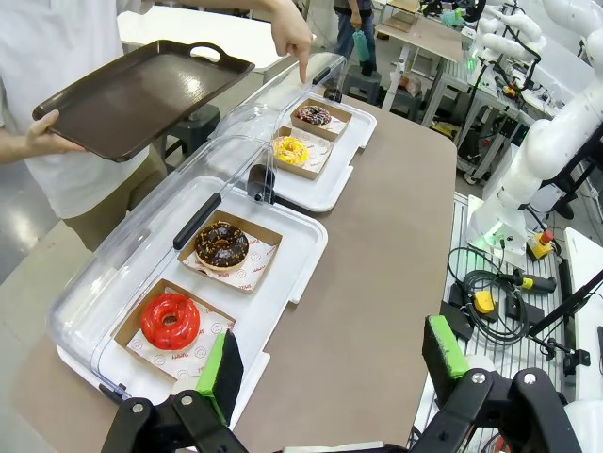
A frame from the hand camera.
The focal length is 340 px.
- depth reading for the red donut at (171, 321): 48.9 centimeters.
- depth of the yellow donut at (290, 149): 77.9 centimeters.
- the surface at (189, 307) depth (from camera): 49.1 centimeters.
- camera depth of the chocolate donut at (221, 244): 57.3 centimeters.
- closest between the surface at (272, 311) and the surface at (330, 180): The surface at (272, 311).
